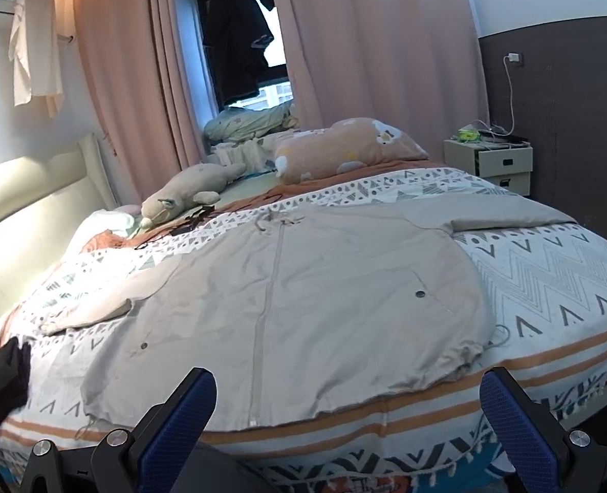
Question: How far do you reckon point (117, 146) is from point (111, 446)? (Unit: m)
Answer: Close to 2.17 m.

Question: Tell me the distance from the camera to point (355, 154). (Unit: m)
Answer: Point (355, 154) sits about 1.30 m away.

Question: From the viewpoint of this shot, is point (117, 146) under 3 m away? (yes/no)
Answer: Yes

